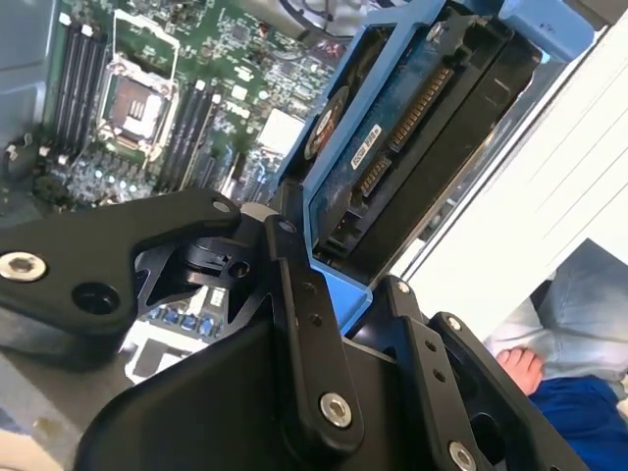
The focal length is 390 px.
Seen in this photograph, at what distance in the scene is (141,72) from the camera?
0.412 metres

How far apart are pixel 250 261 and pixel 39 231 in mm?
50

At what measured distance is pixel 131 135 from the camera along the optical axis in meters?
0.449

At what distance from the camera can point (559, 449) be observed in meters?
0.085

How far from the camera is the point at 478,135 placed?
0.108 meters

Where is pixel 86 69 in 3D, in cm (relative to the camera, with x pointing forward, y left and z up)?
(41.1, 24.1, 17.5)

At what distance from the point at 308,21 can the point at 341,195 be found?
0.333 metres

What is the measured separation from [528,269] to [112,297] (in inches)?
25.11

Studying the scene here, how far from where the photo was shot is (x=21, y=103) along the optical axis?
0.398 metres

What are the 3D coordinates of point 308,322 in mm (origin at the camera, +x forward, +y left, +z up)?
(81, 1, -19)

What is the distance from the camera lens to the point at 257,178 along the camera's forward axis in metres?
0.476

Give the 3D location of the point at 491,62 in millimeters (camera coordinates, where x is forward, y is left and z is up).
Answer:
(102, -47, 45)

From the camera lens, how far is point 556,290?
1.033 m

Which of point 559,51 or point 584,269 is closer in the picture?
point 559,51

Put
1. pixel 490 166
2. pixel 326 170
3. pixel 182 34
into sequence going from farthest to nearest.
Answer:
pixel 182 34 → pixel 490 166 → pixel 326 170

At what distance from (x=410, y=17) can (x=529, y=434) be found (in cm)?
13.0

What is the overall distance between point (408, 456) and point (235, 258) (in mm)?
63

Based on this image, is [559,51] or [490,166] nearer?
[559,51]

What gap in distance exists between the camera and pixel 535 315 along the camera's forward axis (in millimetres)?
979

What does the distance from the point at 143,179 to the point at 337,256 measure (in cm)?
41.8

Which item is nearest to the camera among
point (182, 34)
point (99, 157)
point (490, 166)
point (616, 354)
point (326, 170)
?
point (326, 170)

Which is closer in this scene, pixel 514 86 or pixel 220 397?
pixel 220 397

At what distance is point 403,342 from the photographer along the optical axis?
0.097 metres
